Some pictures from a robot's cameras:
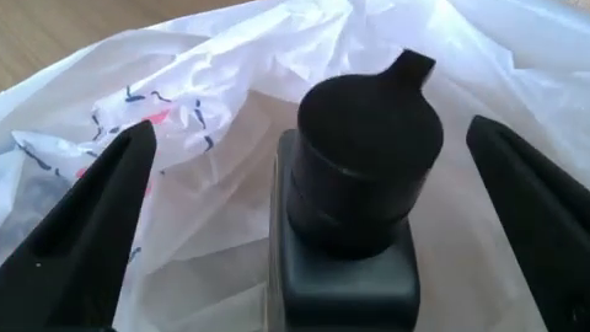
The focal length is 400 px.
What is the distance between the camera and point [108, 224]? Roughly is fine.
approximately 8 cm
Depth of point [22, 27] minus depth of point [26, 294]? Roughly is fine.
approximately 22 cm
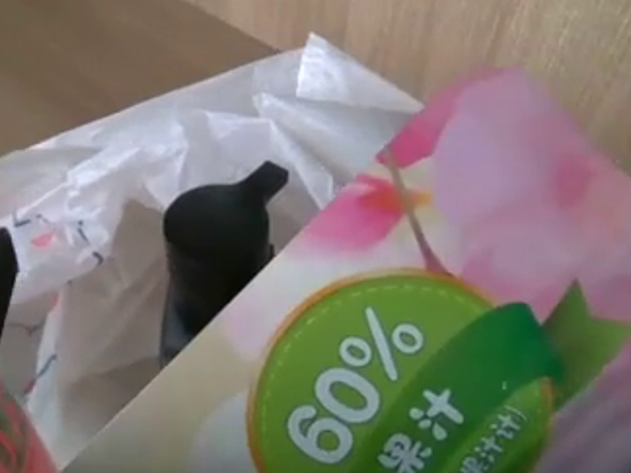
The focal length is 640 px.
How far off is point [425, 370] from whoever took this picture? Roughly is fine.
approximately 8 cm
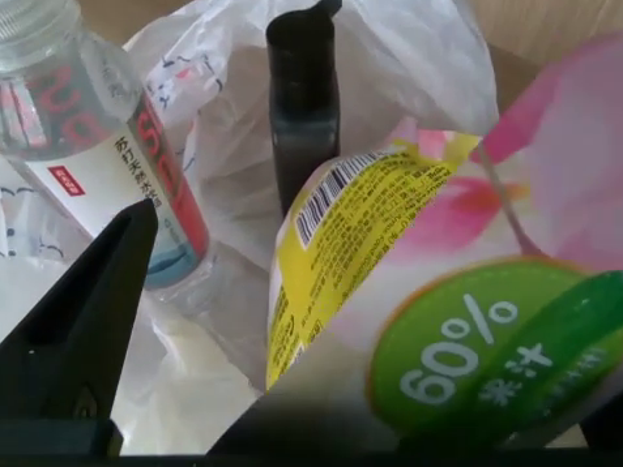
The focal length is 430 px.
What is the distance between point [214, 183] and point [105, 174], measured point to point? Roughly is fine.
approximately 16 cm
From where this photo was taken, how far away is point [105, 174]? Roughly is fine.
approximately 14 cm
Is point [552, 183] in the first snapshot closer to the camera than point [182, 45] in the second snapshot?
yes
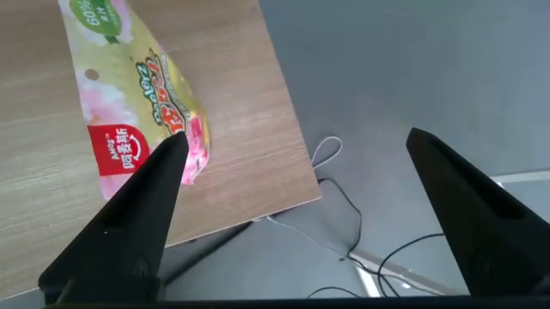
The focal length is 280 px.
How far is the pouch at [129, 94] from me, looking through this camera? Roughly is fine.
approximately 20 cm
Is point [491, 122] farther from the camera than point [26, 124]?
yes
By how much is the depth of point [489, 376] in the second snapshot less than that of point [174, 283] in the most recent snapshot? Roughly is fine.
97 cm
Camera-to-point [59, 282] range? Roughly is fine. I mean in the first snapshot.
approximately 7 cm
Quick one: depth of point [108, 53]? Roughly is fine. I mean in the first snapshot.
approximately 14 cm
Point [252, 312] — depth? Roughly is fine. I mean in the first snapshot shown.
approximately 18 cm
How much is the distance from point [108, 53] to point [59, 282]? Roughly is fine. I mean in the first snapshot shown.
approximately 10 cm
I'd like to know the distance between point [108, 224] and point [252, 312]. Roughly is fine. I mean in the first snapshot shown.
approximately 11 cm
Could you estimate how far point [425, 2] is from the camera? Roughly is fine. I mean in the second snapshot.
approximately 35 cm
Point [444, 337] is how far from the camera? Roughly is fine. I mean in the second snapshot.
approximately 8 cm
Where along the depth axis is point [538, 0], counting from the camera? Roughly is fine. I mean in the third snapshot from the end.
approximately 32 cm
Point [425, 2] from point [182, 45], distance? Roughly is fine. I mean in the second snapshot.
approximately 17 cm
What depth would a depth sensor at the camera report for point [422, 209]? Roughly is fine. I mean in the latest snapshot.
approximately 125 cm
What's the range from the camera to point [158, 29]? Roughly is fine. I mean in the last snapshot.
approximately 38 cm
